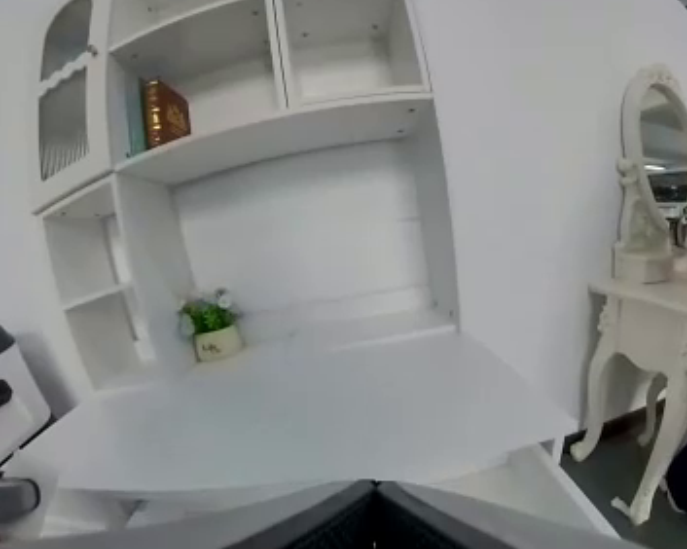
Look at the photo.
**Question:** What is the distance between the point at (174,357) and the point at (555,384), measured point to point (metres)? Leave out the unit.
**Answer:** 1.242

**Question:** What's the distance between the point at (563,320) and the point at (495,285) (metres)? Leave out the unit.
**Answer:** 0.314

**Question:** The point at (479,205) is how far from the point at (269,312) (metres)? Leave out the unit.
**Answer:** 0.684

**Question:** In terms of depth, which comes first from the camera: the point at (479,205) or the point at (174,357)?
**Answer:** point at (174,357)

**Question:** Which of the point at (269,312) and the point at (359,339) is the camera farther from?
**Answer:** point at (269,312)

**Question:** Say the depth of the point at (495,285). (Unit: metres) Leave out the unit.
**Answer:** 0.834

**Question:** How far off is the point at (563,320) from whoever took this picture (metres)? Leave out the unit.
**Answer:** 0.844

